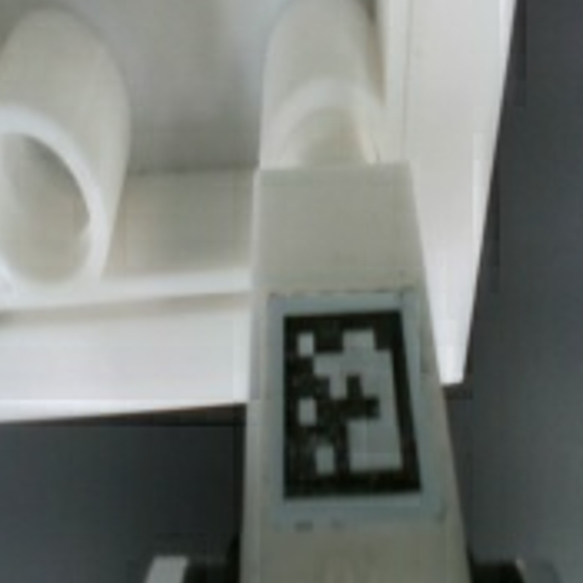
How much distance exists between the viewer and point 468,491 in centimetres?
21.6

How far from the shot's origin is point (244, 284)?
0.137 m

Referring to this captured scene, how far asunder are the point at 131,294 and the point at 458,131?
0.275ft

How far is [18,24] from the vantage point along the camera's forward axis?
0.440 feet

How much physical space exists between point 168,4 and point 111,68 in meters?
0.018

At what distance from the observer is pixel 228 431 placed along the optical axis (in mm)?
201

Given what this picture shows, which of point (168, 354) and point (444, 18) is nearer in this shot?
point (444, 18)

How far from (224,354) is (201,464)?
0.245 feet

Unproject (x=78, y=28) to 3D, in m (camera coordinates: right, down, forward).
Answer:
(-0.053, -0.037, 0.136)

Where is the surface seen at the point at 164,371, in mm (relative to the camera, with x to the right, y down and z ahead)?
(-34, 12, 144)

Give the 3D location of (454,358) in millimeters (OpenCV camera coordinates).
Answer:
(45, 10, 143)

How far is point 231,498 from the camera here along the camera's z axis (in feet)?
0.712

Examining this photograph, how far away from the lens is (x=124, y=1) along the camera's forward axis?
5.32 inches

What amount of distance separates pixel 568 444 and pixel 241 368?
0.140m

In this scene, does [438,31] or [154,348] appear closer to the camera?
[438,31]

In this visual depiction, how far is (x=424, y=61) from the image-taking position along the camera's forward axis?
111mm

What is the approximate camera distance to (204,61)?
141 mm

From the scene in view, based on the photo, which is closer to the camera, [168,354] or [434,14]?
[434,14]

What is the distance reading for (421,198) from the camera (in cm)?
12.4
